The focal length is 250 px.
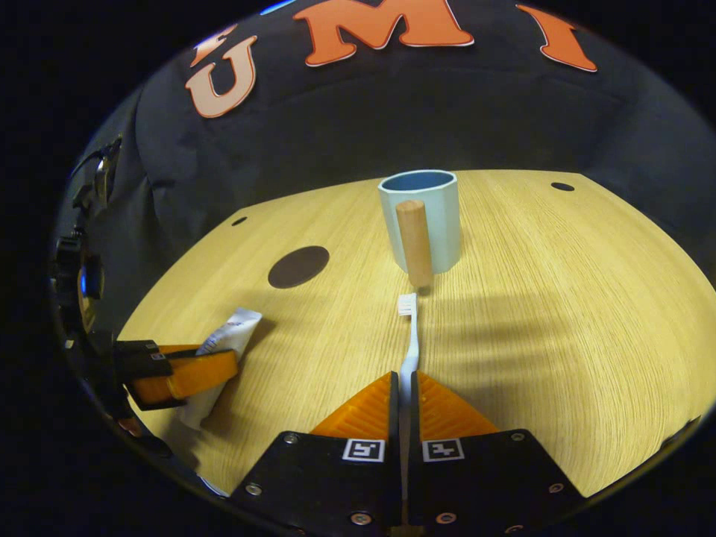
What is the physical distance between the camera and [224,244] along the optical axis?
1.750 ft

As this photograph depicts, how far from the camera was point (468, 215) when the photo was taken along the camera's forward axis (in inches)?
12.68

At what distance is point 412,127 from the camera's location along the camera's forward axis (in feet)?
1.523

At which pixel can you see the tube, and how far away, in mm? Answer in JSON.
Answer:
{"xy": [227, 341], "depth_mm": 193}

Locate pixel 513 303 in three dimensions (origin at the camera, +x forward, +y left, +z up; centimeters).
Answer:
(17.4, -13.4, -3.5)

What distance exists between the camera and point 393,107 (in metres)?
0.432

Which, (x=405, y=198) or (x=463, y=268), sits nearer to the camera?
(x=405, y=198)

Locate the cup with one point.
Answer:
(424, 216)

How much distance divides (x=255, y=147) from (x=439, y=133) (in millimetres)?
520

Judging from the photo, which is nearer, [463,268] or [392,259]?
[463,268]

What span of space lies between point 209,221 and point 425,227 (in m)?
0.973

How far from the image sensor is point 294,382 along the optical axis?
177 mm

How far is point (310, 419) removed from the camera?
144 millimetres

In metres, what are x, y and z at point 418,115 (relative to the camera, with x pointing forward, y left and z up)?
(0.433, -0.119, 0.404)

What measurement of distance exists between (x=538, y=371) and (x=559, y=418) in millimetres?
46

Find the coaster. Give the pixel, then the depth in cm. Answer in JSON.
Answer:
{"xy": [299, 266], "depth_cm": 32.7}

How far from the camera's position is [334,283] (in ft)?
0.901

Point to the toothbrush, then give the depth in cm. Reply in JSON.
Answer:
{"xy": [413, 354], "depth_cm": 15.7}

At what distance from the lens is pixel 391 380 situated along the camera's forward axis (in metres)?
0.129

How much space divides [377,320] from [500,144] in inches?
21.54

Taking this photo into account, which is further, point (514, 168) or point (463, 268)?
point (514, 168)
